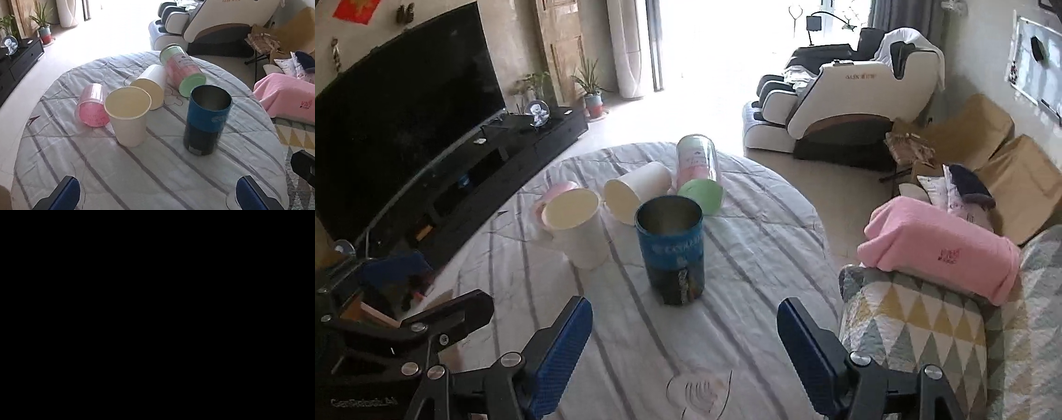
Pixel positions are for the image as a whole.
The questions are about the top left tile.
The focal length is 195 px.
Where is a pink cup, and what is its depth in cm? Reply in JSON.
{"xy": [91, 105], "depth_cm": 33.6}
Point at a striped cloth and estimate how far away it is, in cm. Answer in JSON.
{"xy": [148, 198], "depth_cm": 28.4}
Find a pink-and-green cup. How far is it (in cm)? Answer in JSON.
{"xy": [182, 70], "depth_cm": 40.4}
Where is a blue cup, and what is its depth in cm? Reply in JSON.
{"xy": [207, 121], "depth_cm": 27.6}
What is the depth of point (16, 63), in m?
1.407
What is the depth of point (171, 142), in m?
0.354
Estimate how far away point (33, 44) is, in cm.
158.3
